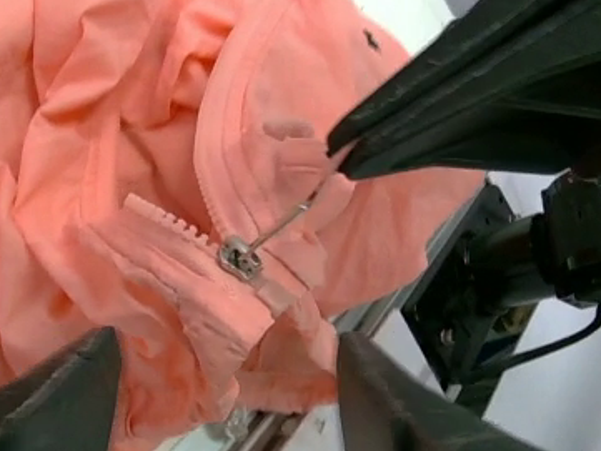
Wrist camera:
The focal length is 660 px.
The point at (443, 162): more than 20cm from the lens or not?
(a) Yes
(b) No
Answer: (b) No
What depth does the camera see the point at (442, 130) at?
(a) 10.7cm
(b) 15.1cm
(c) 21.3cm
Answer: (b) 15.1cm
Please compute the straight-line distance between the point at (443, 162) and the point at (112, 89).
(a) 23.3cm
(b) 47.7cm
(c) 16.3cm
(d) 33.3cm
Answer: (c) 16.3cm
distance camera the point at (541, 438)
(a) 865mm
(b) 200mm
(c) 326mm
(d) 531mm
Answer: (d) 531mm
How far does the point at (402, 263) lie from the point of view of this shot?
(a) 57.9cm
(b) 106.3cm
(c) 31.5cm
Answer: (c) 31.5cm
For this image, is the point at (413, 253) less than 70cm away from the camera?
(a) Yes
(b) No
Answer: (a) Yes
